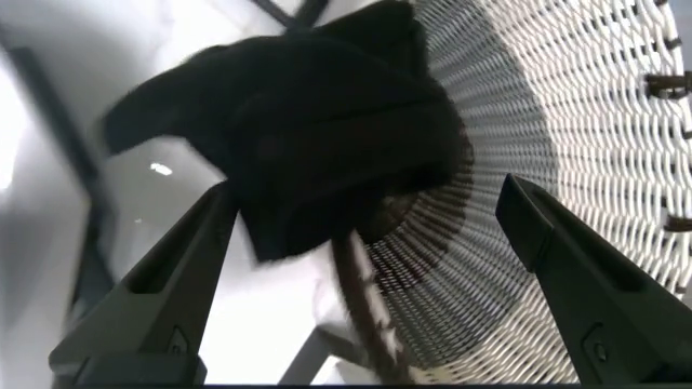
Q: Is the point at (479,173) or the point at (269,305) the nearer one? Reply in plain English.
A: I'd say the point at (479,173).
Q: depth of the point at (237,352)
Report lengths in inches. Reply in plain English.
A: It's 27.0 inches away.
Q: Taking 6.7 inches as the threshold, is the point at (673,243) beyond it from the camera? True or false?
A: true
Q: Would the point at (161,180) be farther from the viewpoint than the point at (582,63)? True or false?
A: true
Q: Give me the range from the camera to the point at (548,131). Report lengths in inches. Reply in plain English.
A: Roughly 16.7 inches from the viewpoint.
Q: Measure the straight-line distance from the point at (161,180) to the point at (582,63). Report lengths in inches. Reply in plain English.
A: I get 23.1 inches.
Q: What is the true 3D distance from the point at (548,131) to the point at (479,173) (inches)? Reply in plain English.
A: approx 6.2 inches
